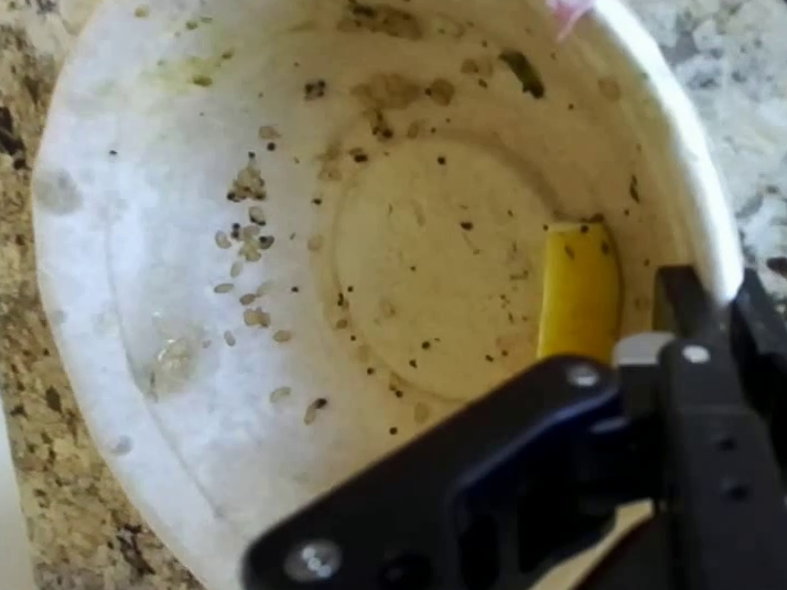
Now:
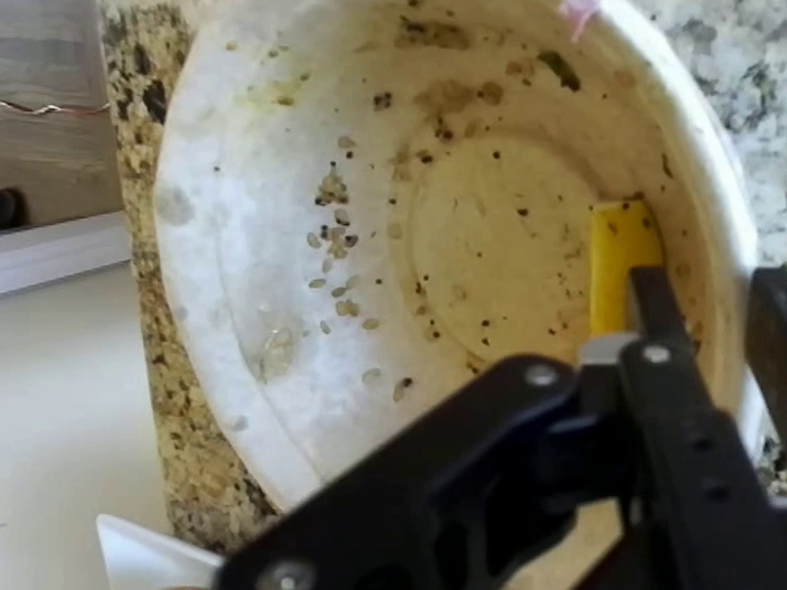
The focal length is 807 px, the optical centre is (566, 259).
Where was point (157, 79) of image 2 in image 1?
[3, 107]
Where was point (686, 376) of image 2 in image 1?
on the gripper
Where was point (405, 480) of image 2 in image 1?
on the gripper
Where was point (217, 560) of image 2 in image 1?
out of view
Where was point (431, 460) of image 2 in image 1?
on the gripper
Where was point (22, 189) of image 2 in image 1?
out of view
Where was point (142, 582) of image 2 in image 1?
out of view
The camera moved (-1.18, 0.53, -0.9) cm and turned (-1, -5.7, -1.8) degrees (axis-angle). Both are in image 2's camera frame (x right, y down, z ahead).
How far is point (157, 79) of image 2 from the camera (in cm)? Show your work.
Match in image 1: (3, 107)
Lens distortion: small
Without the rotation = (3, 107) rotated by (1, 5.7, 1.8) degrees = (118, 87)
Disparity in x = 118 - 157 = -39 px
Pixels from centre = 118 - 566 = -448 px
Depth = (focal length * move right - pixels from centre * move ahead) / disparity = (807 * (-1.18) - (-448) * (-0.9)) / (-39) = (-952.26 - 403.2) / (-39) = -1355.46 / (-39) = 34.8 cm
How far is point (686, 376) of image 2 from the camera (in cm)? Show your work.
Match in image 1: it moves with the camera, so can't triangulate
Depth ~ 12.2 cm
